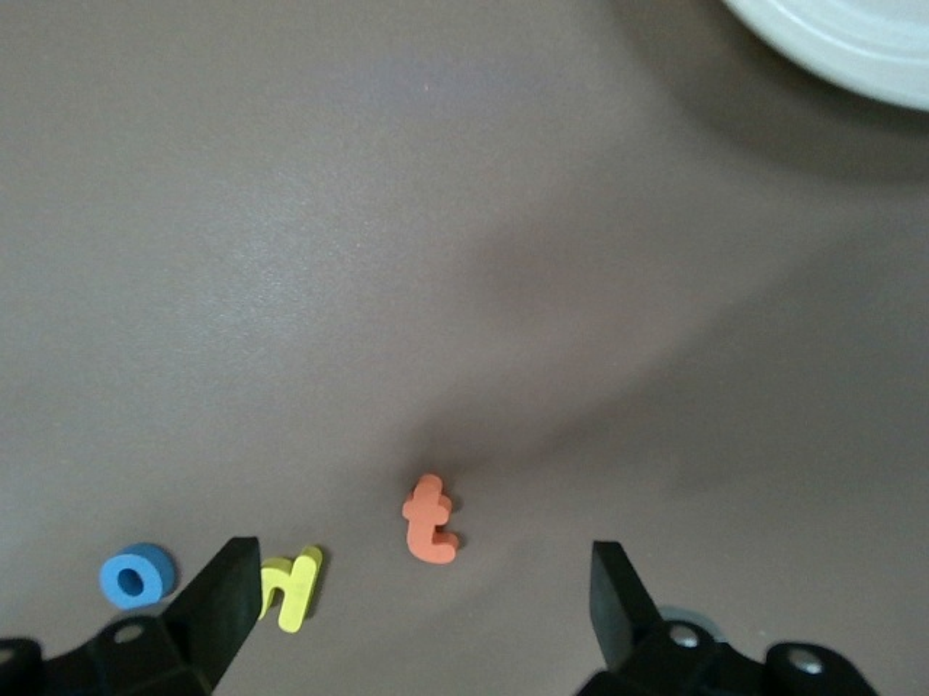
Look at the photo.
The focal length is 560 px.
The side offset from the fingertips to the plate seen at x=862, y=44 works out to 12 centimetres to the right.
